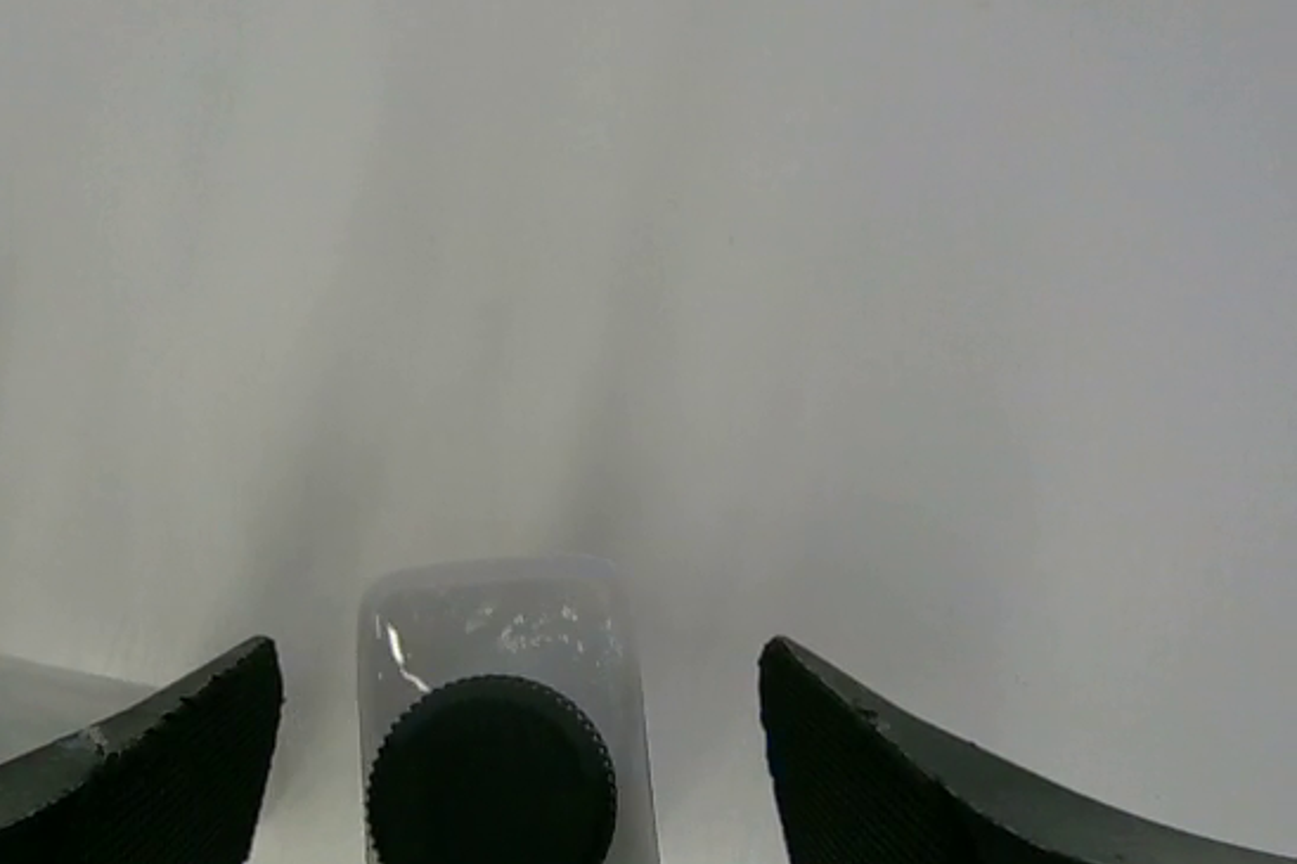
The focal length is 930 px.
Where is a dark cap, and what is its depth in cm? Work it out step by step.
Pixel: (505, 808)
Opposite edges: (368, 806), (616, 806)
Span in the image = 616 - 368 = 248 px
Actual span ≈ 3.4 cm
Distance from the camera = focal length × actual span / span in the image = 930 × 3.4 / 248 = 12.8 cm
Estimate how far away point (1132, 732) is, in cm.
28.8
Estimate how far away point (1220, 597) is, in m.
0.295
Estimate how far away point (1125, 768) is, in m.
0.286
